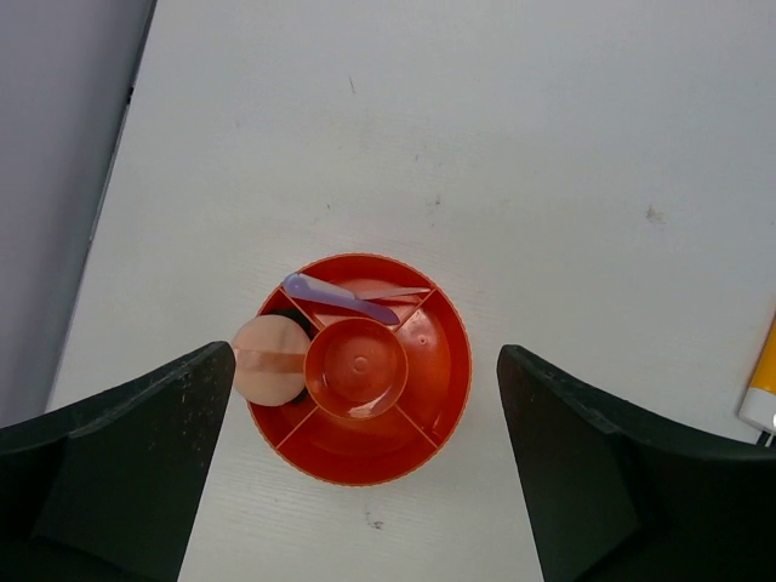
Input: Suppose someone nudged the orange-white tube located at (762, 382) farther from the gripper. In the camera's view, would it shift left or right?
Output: Right
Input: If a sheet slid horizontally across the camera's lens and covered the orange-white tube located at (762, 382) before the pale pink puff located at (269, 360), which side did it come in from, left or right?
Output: Right
